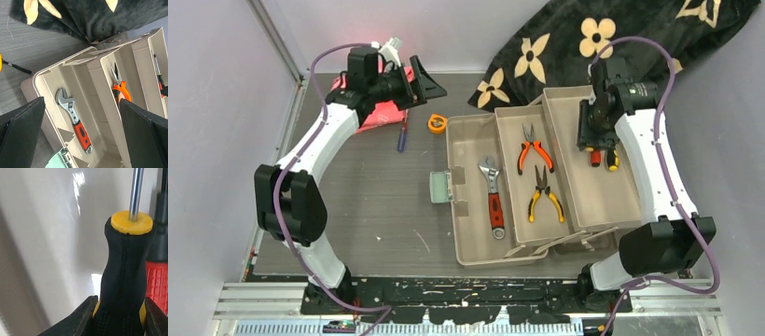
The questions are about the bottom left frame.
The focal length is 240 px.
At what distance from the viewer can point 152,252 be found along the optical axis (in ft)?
0.482

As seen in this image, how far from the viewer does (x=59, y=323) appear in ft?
0.324

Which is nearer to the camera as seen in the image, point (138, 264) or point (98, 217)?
point (138, 264)

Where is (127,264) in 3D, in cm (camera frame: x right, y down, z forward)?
(1.7, 0.5, 9.1)

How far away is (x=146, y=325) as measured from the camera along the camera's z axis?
0.333ft

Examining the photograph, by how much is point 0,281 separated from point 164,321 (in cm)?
10.4

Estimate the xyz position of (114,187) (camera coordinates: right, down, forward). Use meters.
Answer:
(0.019, -0.040, 0.151)

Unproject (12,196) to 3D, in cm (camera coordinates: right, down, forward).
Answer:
(-4.4, -3.4, 16.1)

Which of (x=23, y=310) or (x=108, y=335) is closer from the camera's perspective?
(x=108, y=335)

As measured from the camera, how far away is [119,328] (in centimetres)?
10.2

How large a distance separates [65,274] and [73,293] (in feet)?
0.053

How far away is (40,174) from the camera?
15.4 centimetres

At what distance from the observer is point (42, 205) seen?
0.527 ft

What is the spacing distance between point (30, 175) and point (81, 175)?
0.101 ft

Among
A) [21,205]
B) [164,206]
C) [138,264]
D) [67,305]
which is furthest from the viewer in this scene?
[67,305]

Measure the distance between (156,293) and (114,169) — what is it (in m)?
0.081

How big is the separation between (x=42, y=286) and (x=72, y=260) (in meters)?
0.031

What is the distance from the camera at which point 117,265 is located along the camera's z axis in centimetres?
9.3

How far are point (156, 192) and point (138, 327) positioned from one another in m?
0.086

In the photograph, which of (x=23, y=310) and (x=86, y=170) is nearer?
(x=86, y=170)

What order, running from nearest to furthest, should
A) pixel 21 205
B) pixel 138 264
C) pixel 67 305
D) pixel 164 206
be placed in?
pixel 138 264
pixel 164 206
pixel 21 205
pixel 67 305

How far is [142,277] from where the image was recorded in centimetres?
9.7

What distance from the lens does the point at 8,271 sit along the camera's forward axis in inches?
6.47
